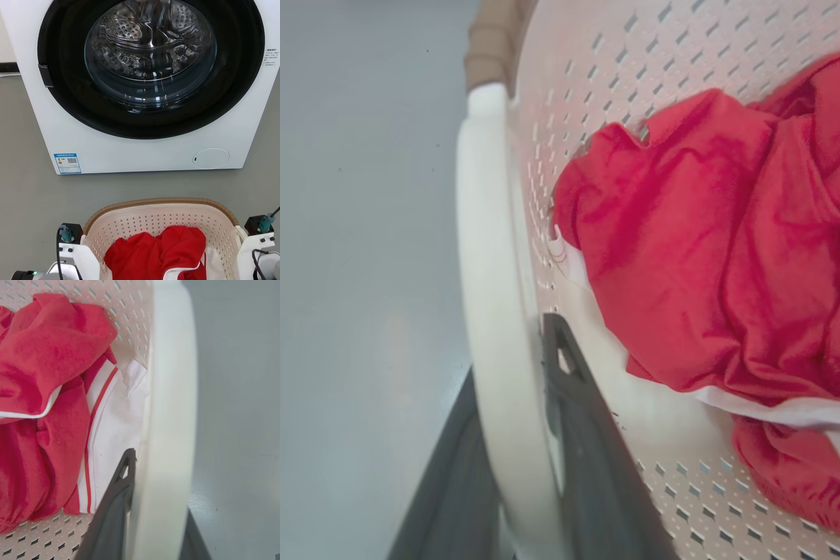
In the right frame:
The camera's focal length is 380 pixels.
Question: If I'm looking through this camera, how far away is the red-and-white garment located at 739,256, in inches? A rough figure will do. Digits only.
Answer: 7

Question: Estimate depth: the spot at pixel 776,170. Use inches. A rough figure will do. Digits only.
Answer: 7

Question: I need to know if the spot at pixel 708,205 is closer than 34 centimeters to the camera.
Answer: yes

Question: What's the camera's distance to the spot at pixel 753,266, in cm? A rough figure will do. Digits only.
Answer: 18

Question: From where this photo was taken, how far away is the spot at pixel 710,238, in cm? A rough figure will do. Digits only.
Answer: 19

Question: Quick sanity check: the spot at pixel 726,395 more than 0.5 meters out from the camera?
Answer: no

